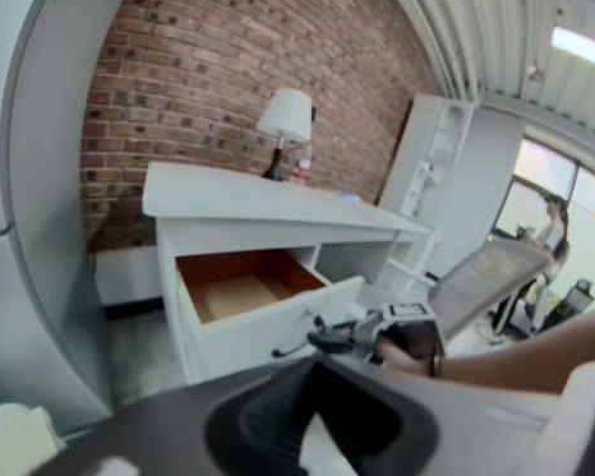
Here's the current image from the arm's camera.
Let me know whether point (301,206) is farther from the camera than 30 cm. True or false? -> true
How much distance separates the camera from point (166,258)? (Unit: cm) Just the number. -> 25.2
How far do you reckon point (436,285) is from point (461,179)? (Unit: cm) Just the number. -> 239.9
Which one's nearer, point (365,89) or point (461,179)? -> point (365,89)
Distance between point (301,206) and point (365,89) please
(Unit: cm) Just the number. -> 132.6
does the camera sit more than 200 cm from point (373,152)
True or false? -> false
